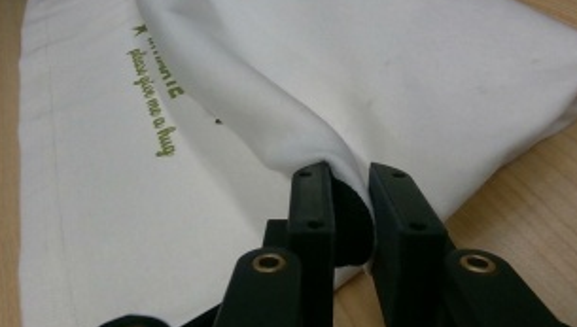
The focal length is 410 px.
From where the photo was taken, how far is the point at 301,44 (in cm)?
18.4

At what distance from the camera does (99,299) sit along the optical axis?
5.91 inches

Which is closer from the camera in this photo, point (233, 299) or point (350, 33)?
point (233, 299)

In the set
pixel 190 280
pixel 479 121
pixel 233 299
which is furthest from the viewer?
pixel 190 280

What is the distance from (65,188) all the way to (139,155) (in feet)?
0.118

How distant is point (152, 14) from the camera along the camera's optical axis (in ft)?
0.657

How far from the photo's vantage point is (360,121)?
0.153 meters

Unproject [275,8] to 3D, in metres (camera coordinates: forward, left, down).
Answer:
(0.198, 0.006, -0.074)

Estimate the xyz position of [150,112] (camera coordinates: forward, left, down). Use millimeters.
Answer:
(210, 69, -26)

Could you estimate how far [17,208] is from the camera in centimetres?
19.1

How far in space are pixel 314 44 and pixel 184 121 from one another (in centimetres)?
7.2

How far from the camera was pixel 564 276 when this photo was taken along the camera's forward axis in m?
0.114

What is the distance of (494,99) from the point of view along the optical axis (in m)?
0.127

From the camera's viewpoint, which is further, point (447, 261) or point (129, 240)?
point (129, 240)

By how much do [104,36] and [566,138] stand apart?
26.1 cm

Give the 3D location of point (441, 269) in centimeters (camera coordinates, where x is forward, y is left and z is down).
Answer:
(6.9, -2.6, 1.8)

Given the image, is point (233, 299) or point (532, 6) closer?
point (233, 299)

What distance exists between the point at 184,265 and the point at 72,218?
2.45 inches

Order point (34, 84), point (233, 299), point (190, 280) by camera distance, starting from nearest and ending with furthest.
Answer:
point (233, 299) < point (190, 280) < point (34, 84)

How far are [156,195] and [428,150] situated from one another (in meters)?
0.112

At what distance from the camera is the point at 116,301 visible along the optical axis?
14.8 cm

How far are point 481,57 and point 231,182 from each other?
106 millimetres

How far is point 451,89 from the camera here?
138 millimetres
